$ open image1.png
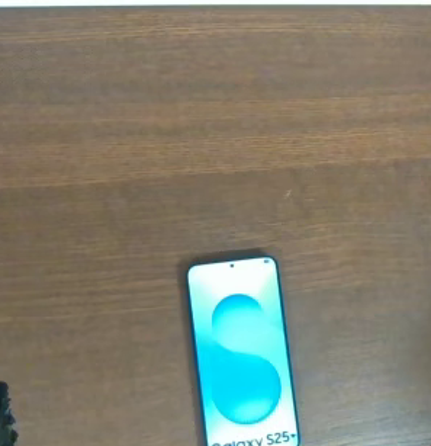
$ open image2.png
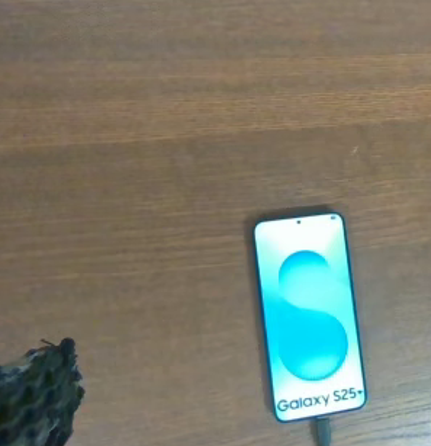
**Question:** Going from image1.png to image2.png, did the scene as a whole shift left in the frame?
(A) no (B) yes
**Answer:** (A) no

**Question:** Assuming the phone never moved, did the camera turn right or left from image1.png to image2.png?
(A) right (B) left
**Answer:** (B) left

